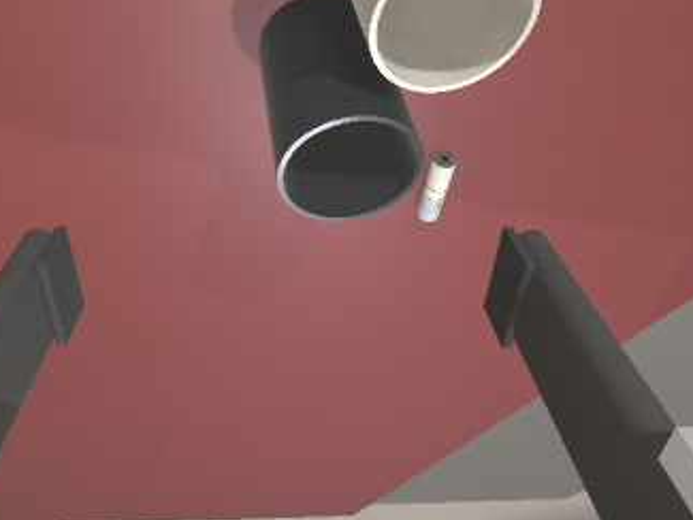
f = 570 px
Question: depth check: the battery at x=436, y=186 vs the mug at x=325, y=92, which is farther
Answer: battery

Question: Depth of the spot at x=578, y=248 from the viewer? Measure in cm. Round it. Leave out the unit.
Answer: 61

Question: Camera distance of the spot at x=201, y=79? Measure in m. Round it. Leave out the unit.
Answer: 0.36

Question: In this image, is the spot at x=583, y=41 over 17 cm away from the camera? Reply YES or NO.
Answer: YES.

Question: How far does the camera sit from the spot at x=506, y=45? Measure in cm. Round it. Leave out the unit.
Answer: 26

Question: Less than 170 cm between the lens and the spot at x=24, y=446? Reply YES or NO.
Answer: YES.

